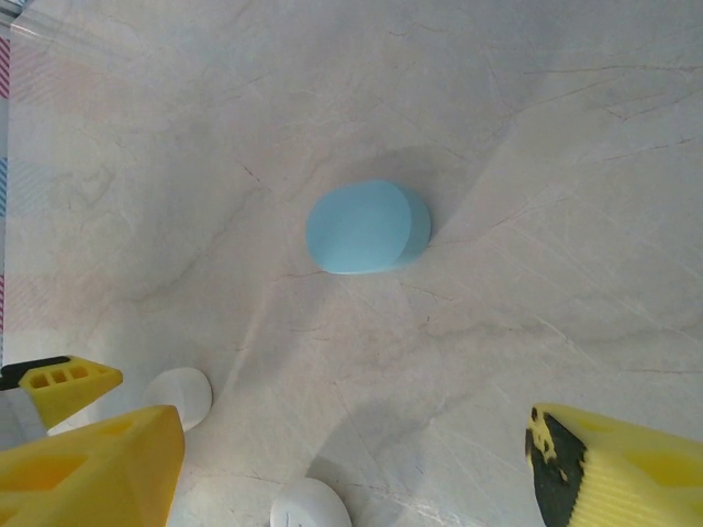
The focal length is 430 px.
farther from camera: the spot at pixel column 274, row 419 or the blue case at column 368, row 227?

I think the spot at pixel column 274, row 419.

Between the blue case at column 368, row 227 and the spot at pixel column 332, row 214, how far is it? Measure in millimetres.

Close to 22 mm.

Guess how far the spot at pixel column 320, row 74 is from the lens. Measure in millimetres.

Close to 241 mm.

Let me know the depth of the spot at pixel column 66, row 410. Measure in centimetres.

It's roughly 25.9 cm from the lens.

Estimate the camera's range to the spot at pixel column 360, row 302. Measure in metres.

The depth is 0.222 m.

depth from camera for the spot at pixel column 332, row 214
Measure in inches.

Depth: 7.9 in.

